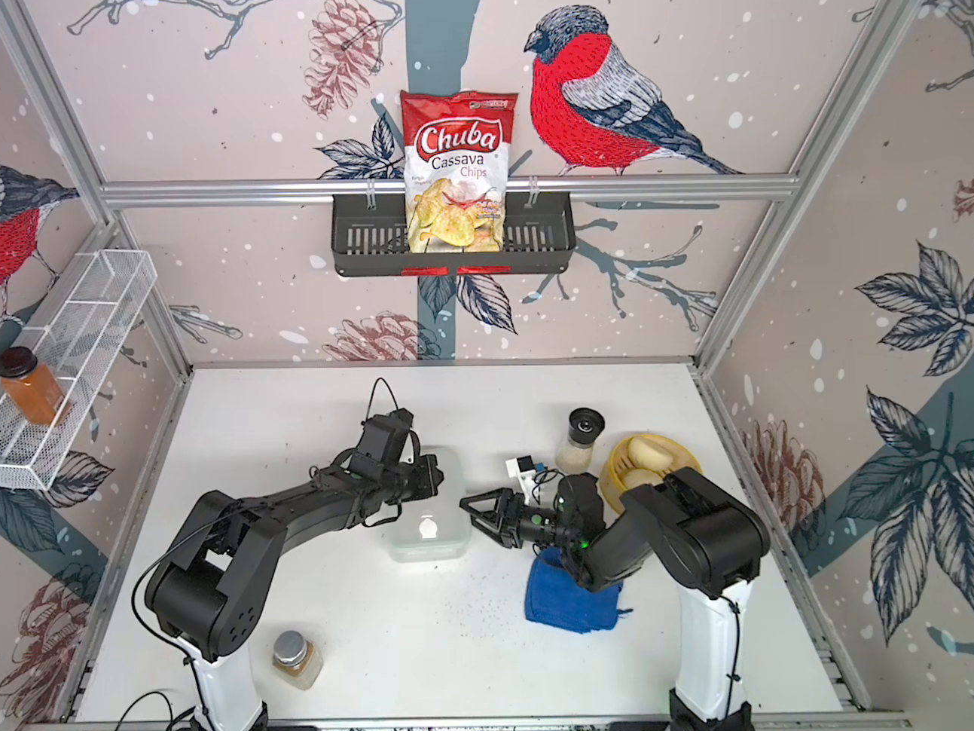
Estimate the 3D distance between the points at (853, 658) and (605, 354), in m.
0.71
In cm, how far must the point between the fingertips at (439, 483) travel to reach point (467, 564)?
14.5
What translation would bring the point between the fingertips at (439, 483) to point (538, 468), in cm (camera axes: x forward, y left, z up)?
-1.8, -16.7, 2.8
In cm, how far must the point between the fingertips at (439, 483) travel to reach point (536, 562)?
20.8
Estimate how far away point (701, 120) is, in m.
0.90
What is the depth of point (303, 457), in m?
1.07
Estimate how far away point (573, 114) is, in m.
0.90
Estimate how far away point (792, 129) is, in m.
0.90
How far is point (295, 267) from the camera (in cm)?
110.1
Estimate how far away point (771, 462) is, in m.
1.06
